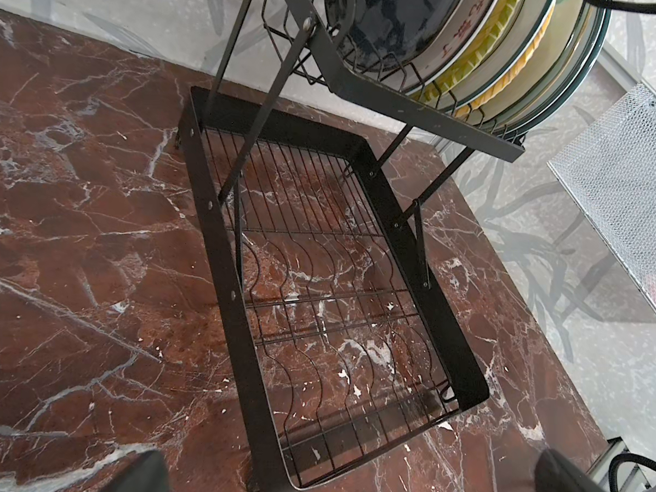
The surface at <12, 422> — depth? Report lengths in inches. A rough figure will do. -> ~10 in
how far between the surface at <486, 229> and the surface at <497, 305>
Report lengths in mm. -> ~265 mm
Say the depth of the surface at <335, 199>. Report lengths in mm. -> ~589 mm
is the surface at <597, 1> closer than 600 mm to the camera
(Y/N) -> Y
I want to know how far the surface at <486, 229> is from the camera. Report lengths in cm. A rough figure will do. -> ~90 cm
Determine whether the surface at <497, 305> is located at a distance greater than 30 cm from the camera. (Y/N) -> Y
